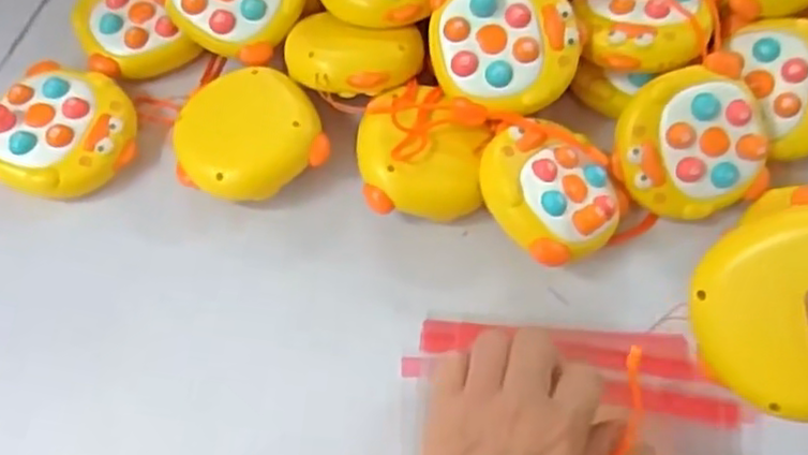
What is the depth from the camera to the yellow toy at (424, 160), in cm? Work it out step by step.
Opposite edges: (356, 134), (492, 134)
Physical size parallel to the image plane ≈ 8.1 cm
Size in pixels = 492 - 356 = 136 px
Focal length ≈ 760 px
Depth = focal length * physical size / size in pixels = 760 * 8.1 / 136 = 45.3 cm
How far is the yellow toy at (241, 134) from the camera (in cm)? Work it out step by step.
Opposite edges: (172, 141), (330, 142)
Physical size parallel to the image plane ≈ 9.5 cm
Size in pixels = sqrt((330 - 172)^2 + (142 - 141)^2) = 158 px
Depth = focal length * physical size / size in pixels = 760 * 9.5 / 158 = 45.7 cm
